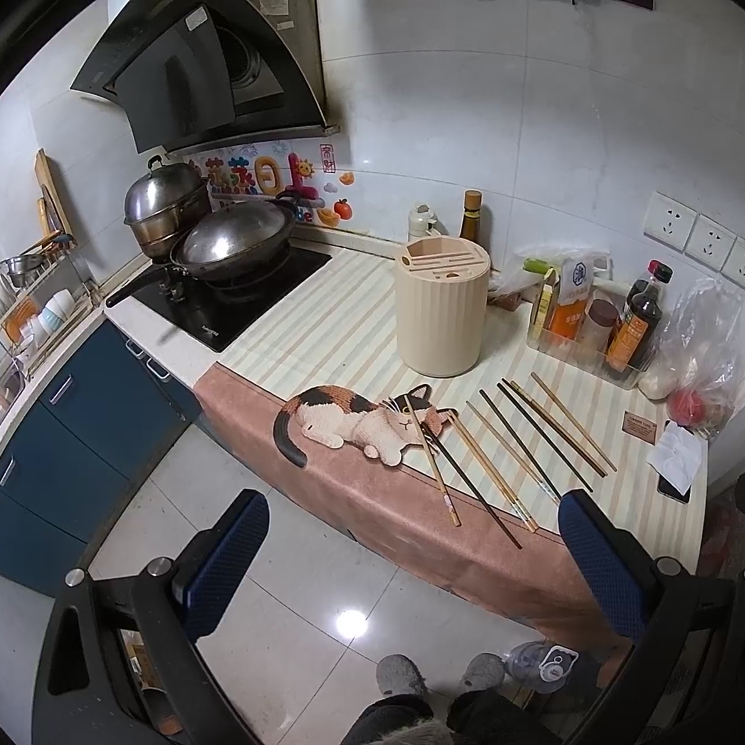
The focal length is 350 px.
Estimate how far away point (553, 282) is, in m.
0.563
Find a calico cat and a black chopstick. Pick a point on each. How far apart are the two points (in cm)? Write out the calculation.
Calico cat: at (330, 415), depth ≈ 57.3 cm
Black chopstick: at (483, 394), depth ≈ 59.3 cm
Difference in the image plane ≈ 26.0 cm
Depth difference = 59.3 − 57.3 = 2.0 cm
Straight-line distance = √(difference in the image plane² + depth difference²) = √(26.0² + 2.0²) = 26.1 cm
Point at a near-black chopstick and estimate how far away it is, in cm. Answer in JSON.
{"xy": [439, 443], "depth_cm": 53.5}
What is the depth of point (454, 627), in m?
0.968
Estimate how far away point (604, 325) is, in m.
0.549
